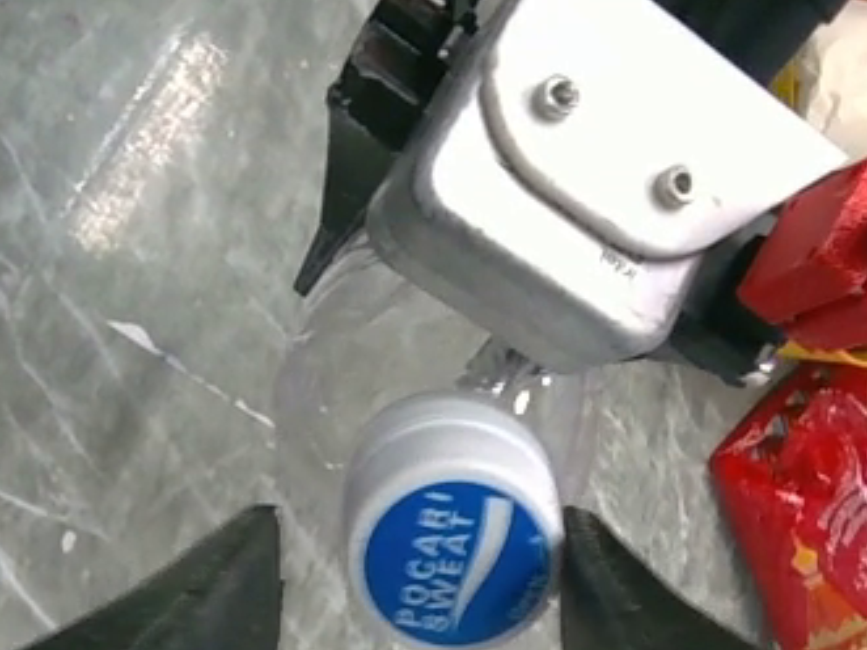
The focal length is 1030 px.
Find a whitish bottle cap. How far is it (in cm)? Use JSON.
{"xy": [451, 496], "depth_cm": 13.8}
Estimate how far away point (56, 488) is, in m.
0.410
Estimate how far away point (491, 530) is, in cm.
13.9
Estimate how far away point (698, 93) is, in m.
0.139
